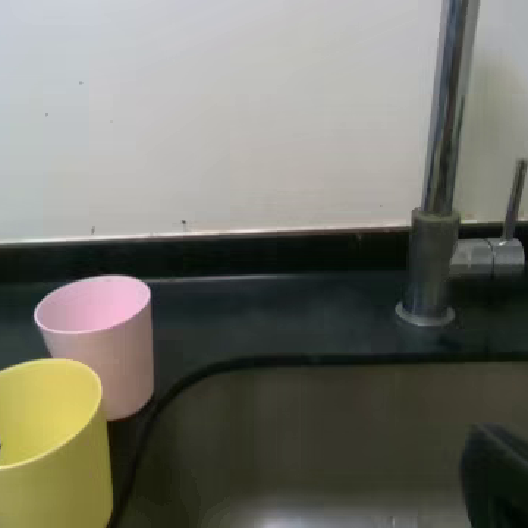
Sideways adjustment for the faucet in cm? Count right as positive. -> 17.6
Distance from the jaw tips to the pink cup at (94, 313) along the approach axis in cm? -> 22.1
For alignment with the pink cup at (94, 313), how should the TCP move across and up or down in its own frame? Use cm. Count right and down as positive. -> [-10.2, 11.8]
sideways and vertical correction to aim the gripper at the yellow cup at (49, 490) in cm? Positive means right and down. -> [-7.9, 10.7]
